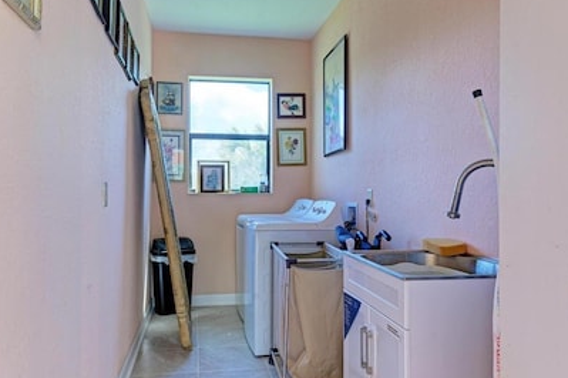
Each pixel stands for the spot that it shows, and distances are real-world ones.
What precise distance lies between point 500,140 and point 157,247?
3.21 m

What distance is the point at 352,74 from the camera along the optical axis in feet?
10.4

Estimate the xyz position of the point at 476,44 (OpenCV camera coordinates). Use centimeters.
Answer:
(78, -59, 174)

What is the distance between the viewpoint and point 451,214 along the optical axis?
1511 mm

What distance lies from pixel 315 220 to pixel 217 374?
1.35 metres

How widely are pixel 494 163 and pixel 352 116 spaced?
1.94 meters

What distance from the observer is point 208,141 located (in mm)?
4181

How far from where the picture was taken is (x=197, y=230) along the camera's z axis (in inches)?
161

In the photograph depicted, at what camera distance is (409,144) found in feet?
7.58

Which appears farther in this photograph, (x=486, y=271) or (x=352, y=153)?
(x=352, y=153)

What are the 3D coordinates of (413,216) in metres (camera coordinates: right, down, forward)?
(0.68, 0.14, 2.24)

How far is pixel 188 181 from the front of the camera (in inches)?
160

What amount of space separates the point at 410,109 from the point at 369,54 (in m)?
0.75

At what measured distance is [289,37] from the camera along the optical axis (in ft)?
13.9

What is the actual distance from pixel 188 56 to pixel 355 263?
3018mm

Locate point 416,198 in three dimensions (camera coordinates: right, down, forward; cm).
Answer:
(69, 5, 222)

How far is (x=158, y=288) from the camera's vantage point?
373 centimetres

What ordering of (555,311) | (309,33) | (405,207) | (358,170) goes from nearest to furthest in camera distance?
(555,311) < (405,207) < (358,170) < (309,33)

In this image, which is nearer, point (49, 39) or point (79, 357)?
point (49, 39)

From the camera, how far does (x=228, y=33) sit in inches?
161

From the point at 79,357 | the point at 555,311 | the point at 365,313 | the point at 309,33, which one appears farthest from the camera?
the point at 309,33

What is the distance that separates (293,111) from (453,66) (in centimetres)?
250
